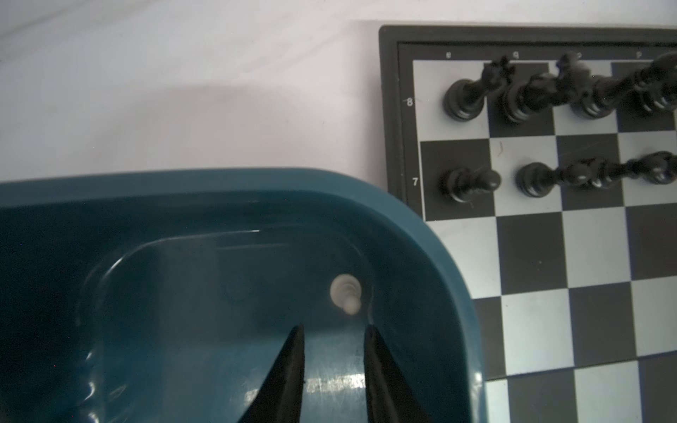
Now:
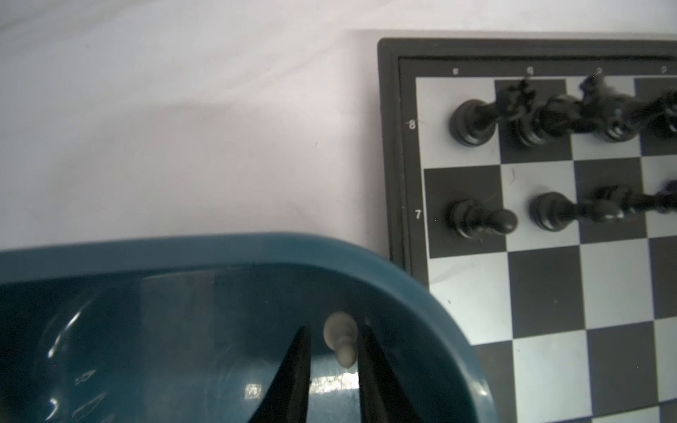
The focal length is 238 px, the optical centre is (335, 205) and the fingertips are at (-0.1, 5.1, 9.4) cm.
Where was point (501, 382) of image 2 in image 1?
[491, 334]
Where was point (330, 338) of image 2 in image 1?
[336, 295]
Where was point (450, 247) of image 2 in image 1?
[443, 212]
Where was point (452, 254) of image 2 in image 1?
[445, 218]
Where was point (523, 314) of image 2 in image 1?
[511, 273]
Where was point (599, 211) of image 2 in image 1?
[574, 174]
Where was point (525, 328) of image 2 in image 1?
[512, 286]
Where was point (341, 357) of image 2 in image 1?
[347, 307]
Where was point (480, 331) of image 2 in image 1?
[472, 286]
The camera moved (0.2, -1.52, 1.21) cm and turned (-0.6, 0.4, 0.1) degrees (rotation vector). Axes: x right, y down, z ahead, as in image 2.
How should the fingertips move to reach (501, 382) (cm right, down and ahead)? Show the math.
Match in image 1: (491, 334)
Lens distortion: small
Corrected for the turn = (491, 334) rotated by (0.6, -0.4, -0.1) degrees = (488, 330)
Disparity in y = 330 − 382 = -52 px
Pixels from centre = 330 − 205 = 125 px
Depth = (focal length × move down − pixels from centre × move ahead) ÷ disparity = (238 × (-1.52) − 125 × 1.21) ÷ (-52) = (-361.76 − 151.25) ÷ (-52) = -513.01 ÷ (-52) = 9.9 cm
Right of the camera ≈ 6.9 cm
Down from the camera ≈ 6.9 cm
Offset = (right, down, depth) − fingertips = (6.9, 6.9, 9.9) − (-0.1, 5.1, 9.4) = (7.0, 1.8, 0.5) cm
Between the fingers? no
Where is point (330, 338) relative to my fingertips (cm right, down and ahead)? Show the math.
Match in image 1: (336, 295)
Lens distortion: small
Corrected for the turn = (336, 295) rotated by (0.6, -0.4, -0.1) degrees = (334, 292)
Disparity in y = 292 − 338 = -46 px
Pixels from centre = 292 − 205 = 87 px
Depth = (focal length × move down − pixels from centre × move ahead) ÷ disparity = (238 × (-1.52) − 87 × 1.21) ÷ (-46) = (-361.76 − 105.27) ÷ (-46) = -467.03 ÷ (-46) = 10.2 cm
Right of the camera ≈ -0.2 cm
Down from the camera ≈ 5.3 cm
Offset = (right, down, depth) − fingertips = (-0.2, 5.3, 10.2) − (-0.1, 5.1, 9.4) = (-0.1, 0.2, 0.8) cm
Between the fingers? maybe
